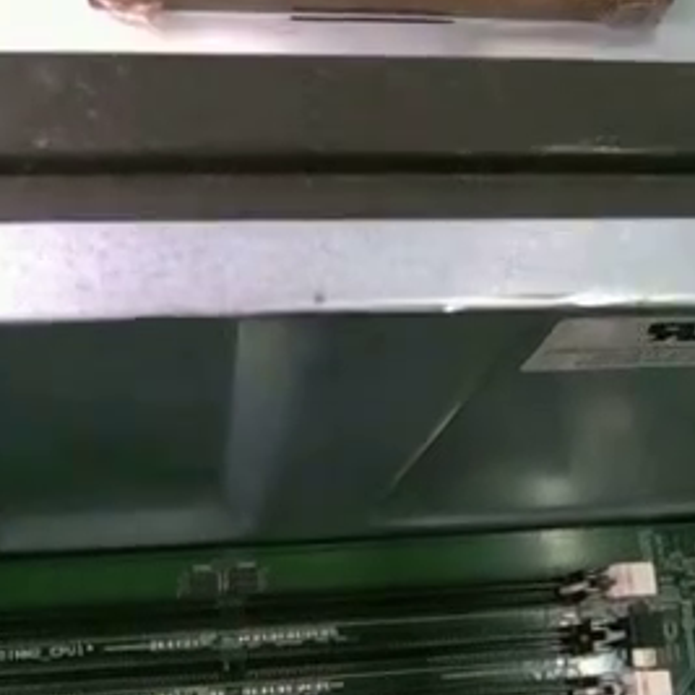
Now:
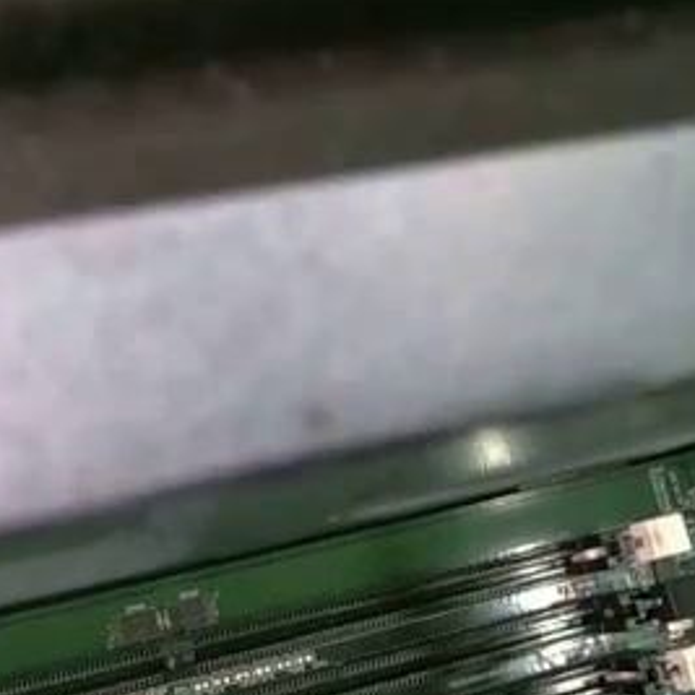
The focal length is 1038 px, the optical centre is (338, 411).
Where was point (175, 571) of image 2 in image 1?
[239, 545]
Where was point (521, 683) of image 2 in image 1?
[502, 684]
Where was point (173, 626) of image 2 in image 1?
[229, 587]
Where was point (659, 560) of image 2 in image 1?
[629, 599]
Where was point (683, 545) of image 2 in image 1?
[650, 589]
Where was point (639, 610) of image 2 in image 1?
[606, 637]
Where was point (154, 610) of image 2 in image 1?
[217, 572]
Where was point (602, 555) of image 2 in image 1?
[584, 589]
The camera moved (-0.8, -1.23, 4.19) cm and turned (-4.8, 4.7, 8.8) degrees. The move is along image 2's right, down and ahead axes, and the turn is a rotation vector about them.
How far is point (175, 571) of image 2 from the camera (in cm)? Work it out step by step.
Match in image 1: (239, 545)
Lens distortion: small
Corrected for the turn = (239, 545) rotated by (4.8, -4.7, -8.8) degrees = (169, 479)
Shift in y = 479 - 571 = -92 px
Pixels from centre = 479 - 411 = 68 px
Depth = (focal length * move down - pixels from centre * move ahead) / shift = (1038 * (-1.23) - 68 * 4.19) / (-92) = (-1276.74 - 284.92) / (-92) = -1561.66 / (-92) = 17.0 cm
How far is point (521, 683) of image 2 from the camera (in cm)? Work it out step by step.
Match in image 1: (502, 684)
Lens distortion: small
Corrected for the turn = (502, 684) rotated by (4.8, -4.7, -8.8) degrees = (446, 570)
Shift in y = 570 - 683 = -113 px
Pixels from centre = 570 - 411 = 159 px
Depth = (focal length * move down - pixels from centre * move ahead) / shift = (1038 * (-1.23) - 159 * 4.19) / (-113) = (-1276.74 - 666.21) / (-113) = -1942.95 / (-113) = 17.2 cm
